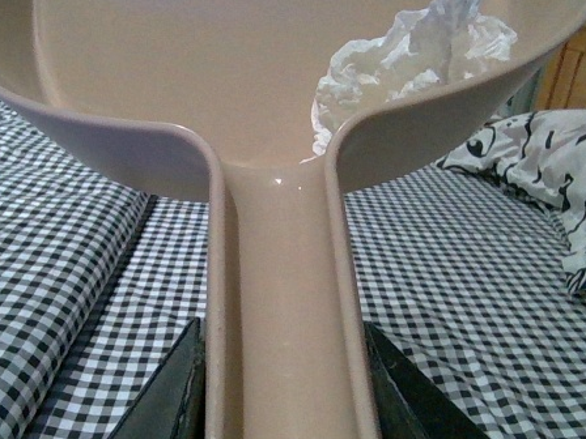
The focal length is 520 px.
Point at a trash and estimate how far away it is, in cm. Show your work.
Location: (406, 50)
Opposite edges: (312, 107), (486, 15)
Size in pixels = √((486 - 312)² + (107 - 15)²) = 197 px
True size ≈ 6.8 cm
Distance from the camera = focal length · true size / size in pixels = 520 · 6.8 / 197 = 17.9 cm
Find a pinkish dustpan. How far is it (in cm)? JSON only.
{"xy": [208, 64], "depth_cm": 19.6}
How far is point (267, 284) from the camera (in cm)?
9.9
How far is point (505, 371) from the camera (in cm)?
58.0
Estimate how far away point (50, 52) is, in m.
0.209
